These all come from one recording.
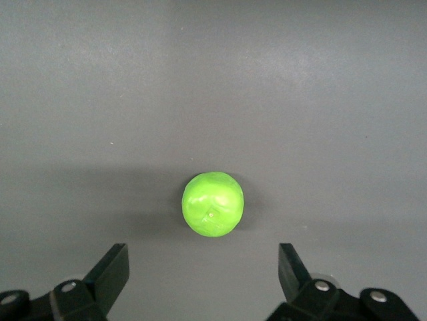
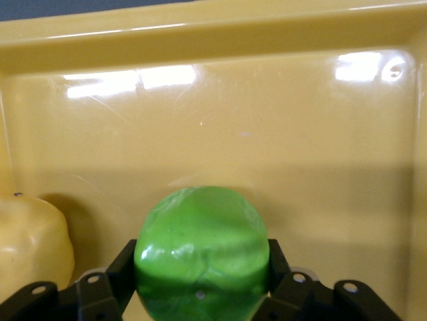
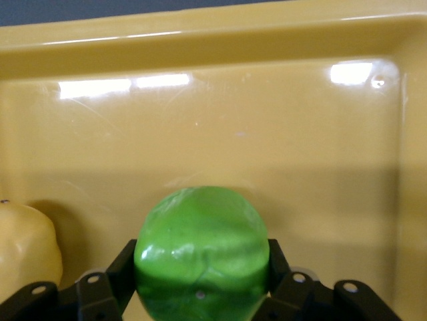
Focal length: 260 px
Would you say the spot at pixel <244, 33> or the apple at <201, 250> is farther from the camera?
Farther: the spot at pixel <244, 33>
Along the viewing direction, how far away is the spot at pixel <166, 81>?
Close to 172 mm.
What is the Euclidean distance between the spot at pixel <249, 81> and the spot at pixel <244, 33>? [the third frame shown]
Best guess: 34 mm.
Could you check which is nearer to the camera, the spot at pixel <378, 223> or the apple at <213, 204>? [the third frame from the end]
Should be the apple at <213, 204>.
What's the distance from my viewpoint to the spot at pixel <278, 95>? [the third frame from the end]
Looks like 333 mm.
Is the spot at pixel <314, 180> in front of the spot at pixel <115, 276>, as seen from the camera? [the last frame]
No.
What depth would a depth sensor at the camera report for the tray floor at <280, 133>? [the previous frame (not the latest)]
Approximately 170 mm.
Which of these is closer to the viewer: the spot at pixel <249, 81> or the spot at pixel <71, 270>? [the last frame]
The spot at pixel <249, 81> sits closer.
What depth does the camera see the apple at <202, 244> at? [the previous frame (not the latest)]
That's 120 mm.
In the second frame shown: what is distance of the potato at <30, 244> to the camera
Roughly 152 mm from the viewpoint.
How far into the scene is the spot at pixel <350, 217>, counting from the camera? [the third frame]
About 172 mm from the camera.
